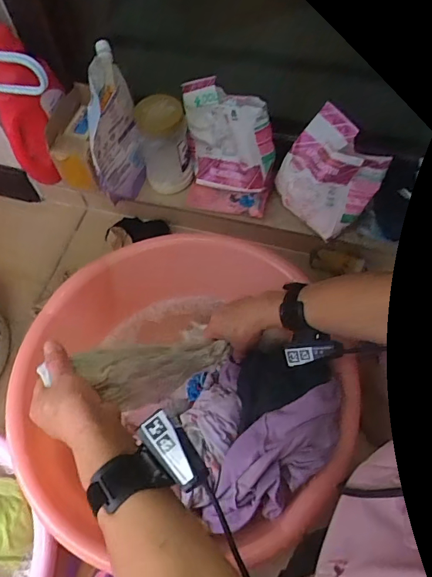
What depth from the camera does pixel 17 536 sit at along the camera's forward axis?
598mm

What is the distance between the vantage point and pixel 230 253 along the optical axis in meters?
0.769

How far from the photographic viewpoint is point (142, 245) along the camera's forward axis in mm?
744

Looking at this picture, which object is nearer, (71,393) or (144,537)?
(144,537)

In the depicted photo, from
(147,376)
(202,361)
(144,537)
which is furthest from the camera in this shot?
(202,361)

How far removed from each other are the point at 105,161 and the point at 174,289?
28.7 centimetres

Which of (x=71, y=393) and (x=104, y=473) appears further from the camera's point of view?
(x=71, y=393)

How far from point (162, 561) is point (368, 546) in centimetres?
14.8

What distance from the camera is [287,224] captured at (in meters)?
0.914

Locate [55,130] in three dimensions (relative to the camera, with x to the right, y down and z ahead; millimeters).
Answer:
(-315, -311, 871)

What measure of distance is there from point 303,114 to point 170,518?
834mm

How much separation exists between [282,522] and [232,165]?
62.9cm

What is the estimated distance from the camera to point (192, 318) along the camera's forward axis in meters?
0.828

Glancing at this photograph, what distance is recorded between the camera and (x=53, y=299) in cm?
69.8

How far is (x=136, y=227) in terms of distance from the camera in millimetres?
990

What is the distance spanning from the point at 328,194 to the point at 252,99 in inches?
8.67

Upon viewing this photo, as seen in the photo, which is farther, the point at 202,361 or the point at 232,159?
the point at 232,159

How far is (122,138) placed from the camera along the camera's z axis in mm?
876

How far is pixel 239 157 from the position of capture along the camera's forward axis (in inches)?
33.79

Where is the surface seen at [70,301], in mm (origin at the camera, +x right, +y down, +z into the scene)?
(-237, 20, 720)

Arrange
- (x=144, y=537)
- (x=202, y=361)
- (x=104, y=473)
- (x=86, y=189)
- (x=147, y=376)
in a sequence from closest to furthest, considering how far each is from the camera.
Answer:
(x=144, y=537), (x=104, y=473), (x=147, y=376), (x=202, y=361), (x=86, y=189)

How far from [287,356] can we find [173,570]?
30.9 centimetres

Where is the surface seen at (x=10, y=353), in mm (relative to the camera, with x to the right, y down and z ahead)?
(-396, 125, 855)
